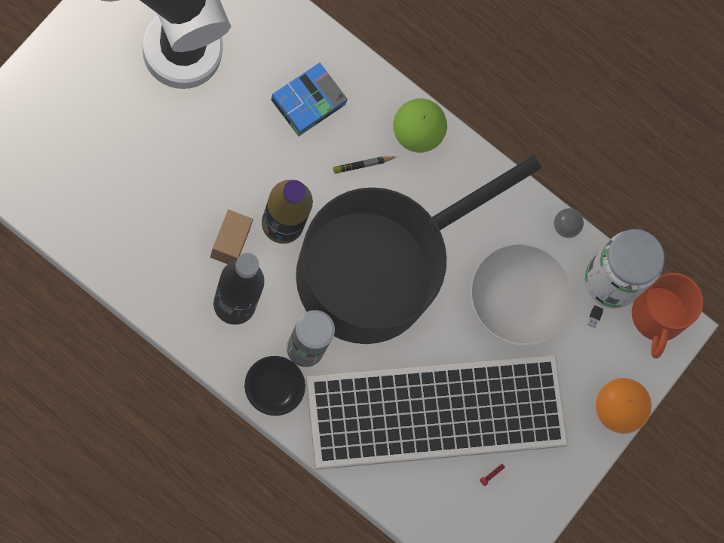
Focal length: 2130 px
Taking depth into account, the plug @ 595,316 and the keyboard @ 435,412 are 0.28 metres apart.
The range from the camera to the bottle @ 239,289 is 2.83 metres.
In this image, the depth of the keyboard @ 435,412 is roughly 2.98 metres.
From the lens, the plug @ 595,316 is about 3.05 metres away.
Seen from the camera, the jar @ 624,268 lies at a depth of 2.93 metres.
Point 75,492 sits 3.81 metres from the camera.
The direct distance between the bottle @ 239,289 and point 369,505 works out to 0.37 metres.
